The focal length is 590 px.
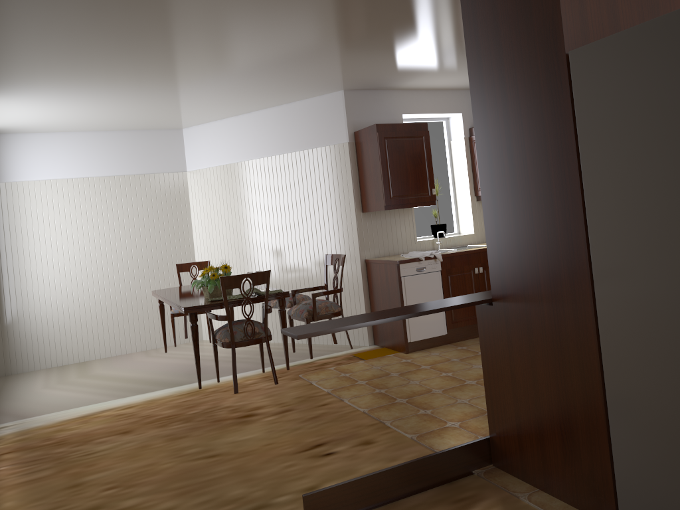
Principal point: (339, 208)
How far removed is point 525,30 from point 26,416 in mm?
4355

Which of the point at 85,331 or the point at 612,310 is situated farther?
the point at 85,331

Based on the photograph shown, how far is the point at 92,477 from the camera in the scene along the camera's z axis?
10.2ft

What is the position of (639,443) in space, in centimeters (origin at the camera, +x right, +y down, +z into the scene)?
(103, 81, 202)

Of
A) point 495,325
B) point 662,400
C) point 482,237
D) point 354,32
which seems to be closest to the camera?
point 662,400

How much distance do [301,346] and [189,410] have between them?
6.11ft

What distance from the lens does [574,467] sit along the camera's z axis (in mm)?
2293

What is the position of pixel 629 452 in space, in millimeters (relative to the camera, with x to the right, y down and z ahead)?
(1016, 857, 2057)

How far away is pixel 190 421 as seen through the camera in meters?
3.89

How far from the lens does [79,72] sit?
4.16 m

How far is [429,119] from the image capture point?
6.31 m

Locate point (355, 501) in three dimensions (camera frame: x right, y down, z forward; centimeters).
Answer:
(7, 123, 246)

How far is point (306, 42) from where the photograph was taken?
399cm

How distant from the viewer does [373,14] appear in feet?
11.8

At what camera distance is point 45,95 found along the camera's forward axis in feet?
15.4

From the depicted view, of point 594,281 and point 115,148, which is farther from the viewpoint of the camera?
point 115,148

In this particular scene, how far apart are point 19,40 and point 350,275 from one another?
3.39 m

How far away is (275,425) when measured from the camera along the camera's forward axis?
11.9 feet

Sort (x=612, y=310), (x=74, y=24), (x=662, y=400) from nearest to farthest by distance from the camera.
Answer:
(x=662, y=400)
(x=612, y=310)
(x=74, y=24)

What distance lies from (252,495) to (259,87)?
11.3 ft

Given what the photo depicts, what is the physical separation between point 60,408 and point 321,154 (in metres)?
3.12

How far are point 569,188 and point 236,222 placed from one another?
4666 millimetres
